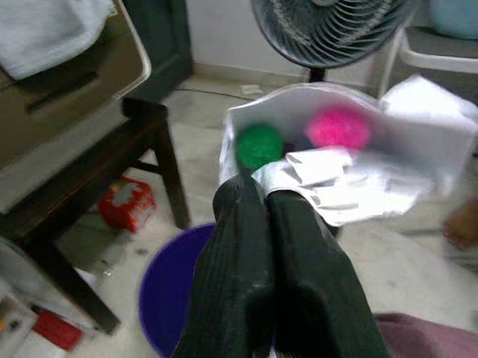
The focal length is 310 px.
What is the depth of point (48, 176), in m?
0.513
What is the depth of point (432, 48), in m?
0.977
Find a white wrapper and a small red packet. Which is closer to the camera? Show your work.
White wrapper: pixel (351, 160), depth ≈ 11.8 cm
Small red packet: pixel (125, 203), depth ≈ 90.3 cm
Comparison: 11.8 < 90.3
Closer to the camera: white wrapper
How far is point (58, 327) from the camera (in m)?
0.732
